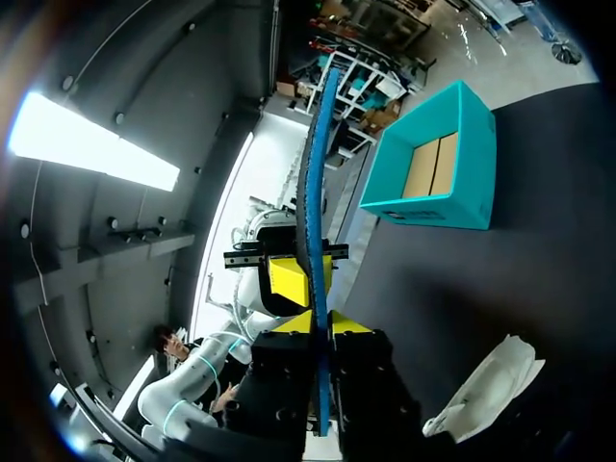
camera proximity the insole near <317, 212> vs the surface at <239, 251> = The insole near <317, 212>.
measured distance the surface at <311, 232> to the insole near <317, 212> = 1 centimetre.
camera range gap the surface at <204, 189> over the surface at <311, 232> = 399 centimetres.
the surface at <295, 72>-the surface at <310, 92> closer to camera = The surface at <295, 72>.
the surface at <448, 94> camera distance = 32 centimetres.
the surface at <172, 217> depth value = 348 centimetres.
distance the surface at <448, 94> to the surface at <172, 217> = 475 centimetres.
